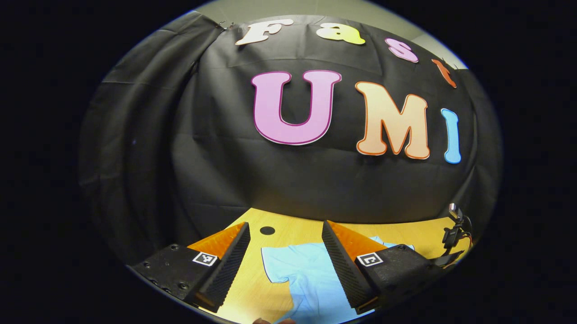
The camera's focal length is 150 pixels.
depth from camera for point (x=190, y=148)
21.3 inches
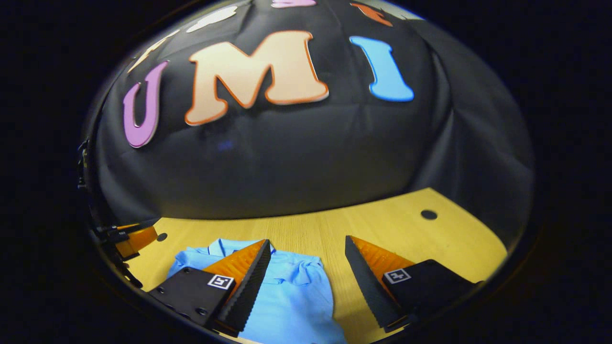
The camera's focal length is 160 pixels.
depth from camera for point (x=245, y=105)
11.3 inches
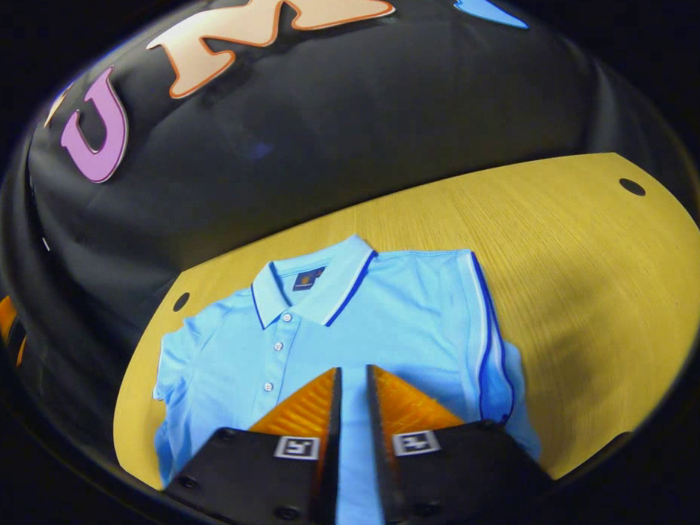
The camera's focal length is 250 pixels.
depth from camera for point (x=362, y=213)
13.8 inches
